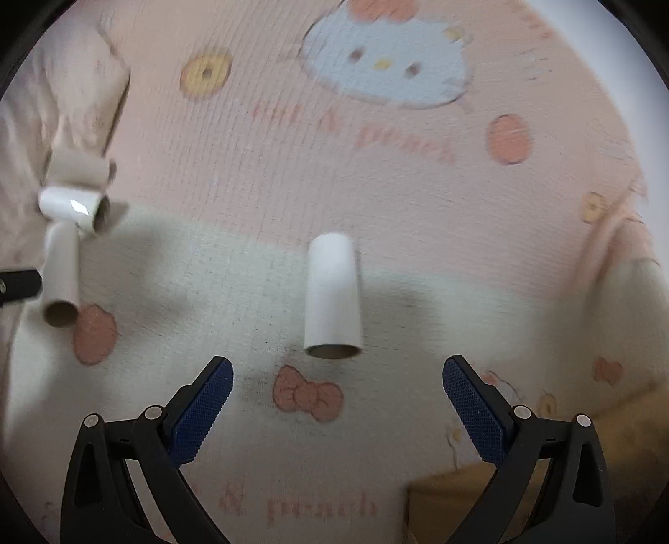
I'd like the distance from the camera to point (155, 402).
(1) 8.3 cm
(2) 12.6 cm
2

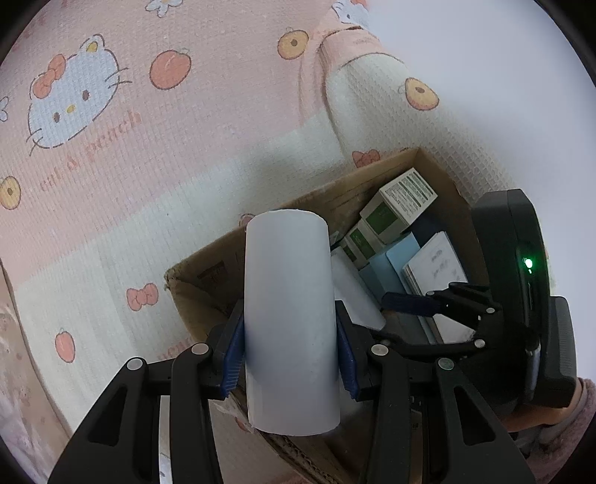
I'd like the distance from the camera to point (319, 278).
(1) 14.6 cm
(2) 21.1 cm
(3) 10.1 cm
3

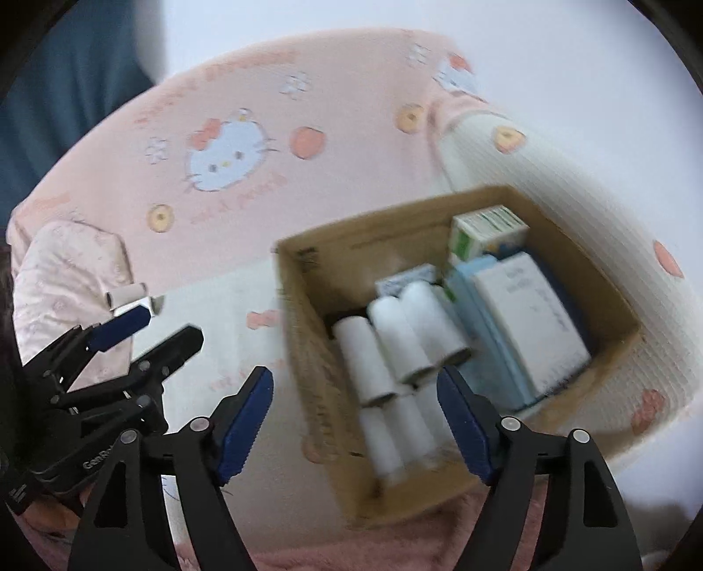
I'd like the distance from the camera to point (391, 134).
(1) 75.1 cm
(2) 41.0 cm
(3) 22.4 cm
2

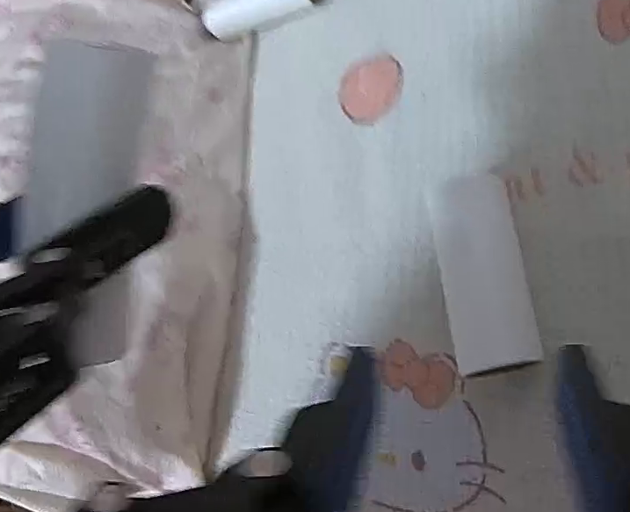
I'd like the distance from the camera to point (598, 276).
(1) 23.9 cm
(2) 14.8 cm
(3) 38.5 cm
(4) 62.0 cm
1

